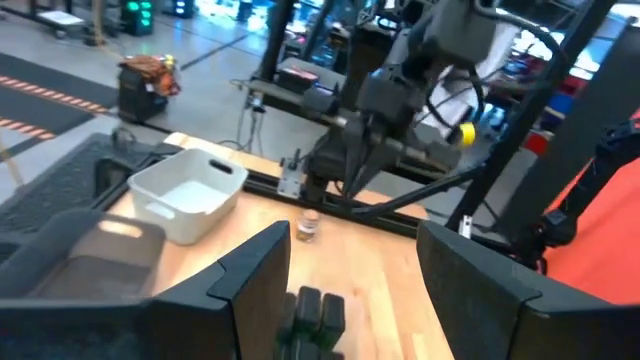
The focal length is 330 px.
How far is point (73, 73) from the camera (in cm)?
280.6
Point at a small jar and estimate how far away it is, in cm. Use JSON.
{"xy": [310, 218], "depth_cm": 65.1}
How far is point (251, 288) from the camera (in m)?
0.067
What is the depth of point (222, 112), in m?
3.052
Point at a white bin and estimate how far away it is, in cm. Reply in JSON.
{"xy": [185, 189], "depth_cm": 67.6}
